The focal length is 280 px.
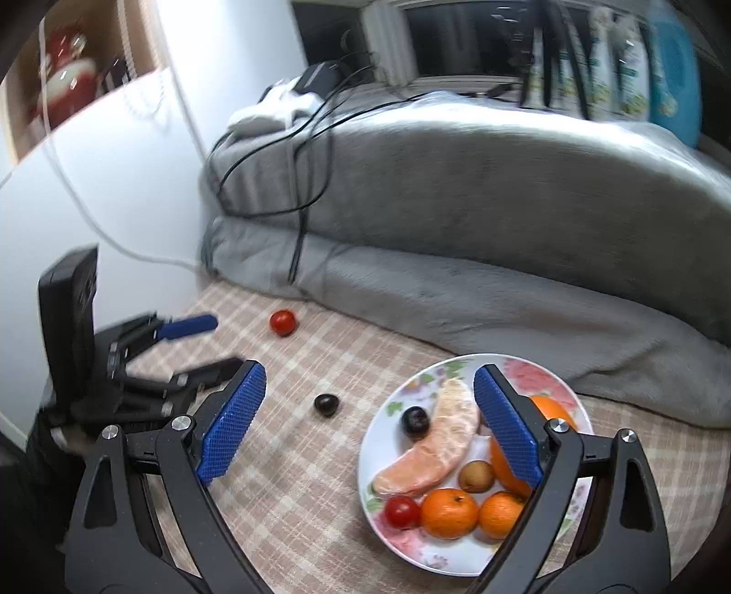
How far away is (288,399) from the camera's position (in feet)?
0.873

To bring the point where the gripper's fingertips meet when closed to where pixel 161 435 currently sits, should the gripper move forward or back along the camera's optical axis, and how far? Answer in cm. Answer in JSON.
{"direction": "back", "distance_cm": 7.1}

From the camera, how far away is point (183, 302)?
17.35 inches

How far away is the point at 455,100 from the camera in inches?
8.59

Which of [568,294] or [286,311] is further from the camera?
[286,311]

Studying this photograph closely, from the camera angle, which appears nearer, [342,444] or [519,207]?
[519,207]

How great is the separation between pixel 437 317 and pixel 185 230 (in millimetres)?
436

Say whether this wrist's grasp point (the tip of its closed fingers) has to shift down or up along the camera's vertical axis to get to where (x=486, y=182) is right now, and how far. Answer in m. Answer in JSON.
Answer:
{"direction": "up", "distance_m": 0.119}

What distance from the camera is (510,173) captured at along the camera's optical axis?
0.178 m

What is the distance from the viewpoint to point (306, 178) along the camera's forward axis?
0.979ft

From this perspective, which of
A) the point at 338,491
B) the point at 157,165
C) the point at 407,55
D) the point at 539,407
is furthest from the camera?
the point at 407,55

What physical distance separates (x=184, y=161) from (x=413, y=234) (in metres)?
0.405

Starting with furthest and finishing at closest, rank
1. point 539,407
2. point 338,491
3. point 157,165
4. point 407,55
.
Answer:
point 407,55 → point 157,165 → point 338,491 → point 539,407

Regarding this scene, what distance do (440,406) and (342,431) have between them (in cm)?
9.3

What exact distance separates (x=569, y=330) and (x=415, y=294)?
0.148 metres

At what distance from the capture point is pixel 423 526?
135 millimetres

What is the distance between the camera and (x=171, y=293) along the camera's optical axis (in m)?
0.415

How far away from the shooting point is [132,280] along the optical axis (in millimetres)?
343

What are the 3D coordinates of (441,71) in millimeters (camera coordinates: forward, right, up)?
(750, 260, 762)

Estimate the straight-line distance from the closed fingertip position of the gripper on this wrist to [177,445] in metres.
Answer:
0.091

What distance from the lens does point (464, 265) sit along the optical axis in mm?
245

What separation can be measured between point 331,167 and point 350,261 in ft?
0.335

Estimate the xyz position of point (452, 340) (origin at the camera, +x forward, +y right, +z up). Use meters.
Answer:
(0.252, 0.080, -0.048)

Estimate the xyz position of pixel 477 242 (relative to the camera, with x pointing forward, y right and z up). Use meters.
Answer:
(0.239, 0.099, 0.041)

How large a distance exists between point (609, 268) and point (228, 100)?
60.4 centimetres

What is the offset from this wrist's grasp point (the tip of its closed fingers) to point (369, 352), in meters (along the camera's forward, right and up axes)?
(0.161, 0.001, -0.031)

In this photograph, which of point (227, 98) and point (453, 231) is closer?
point (453, 231)
